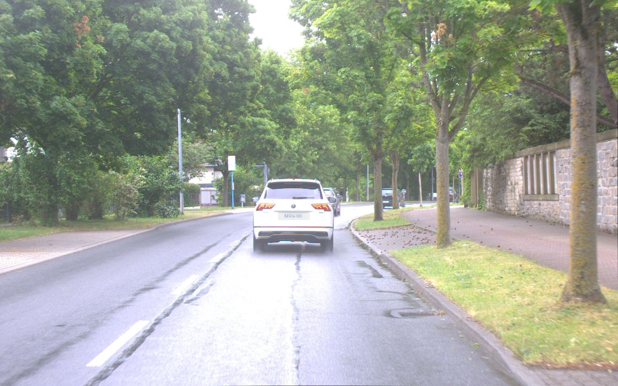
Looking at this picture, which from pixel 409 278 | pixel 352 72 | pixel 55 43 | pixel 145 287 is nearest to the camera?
pixel 145 287

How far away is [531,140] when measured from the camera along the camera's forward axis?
3736 centimetres

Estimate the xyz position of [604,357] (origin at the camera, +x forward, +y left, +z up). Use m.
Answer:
(8.89, -2.40, -1.35)

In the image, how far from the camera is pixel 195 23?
35931 mm

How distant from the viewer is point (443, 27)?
1925cm

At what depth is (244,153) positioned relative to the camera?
242ft

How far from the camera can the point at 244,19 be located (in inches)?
2169

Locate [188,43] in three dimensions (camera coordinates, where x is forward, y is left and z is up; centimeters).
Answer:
(3585, 385, 472)

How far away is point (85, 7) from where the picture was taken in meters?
26.2

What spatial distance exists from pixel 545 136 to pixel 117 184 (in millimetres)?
17234

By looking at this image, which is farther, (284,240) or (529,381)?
(284,240)

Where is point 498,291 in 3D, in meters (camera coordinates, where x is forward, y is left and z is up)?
(14.16, -2.45, -1.31)

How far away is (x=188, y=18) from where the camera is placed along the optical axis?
1400 inches

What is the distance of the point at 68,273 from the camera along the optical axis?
18720 mm

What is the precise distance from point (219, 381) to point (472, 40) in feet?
37.8

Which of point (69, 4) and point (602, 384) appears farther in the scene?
point (69, 4)

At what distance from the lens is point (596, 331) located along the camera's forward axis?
9.85 m

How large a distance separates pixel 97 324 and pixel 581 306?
512cm

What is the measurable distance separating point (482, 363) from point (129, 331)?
372cm

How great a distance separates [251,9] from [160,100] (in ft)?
69.6

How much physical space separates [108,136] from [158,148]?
174 cm

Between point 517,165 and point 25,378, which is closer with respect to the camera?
point 25,378

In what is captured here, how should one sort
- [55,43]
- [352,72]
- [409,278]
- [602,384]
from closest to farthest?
1. [602,384]
2. [409,278]
3. [55,43]
4. [352,72]
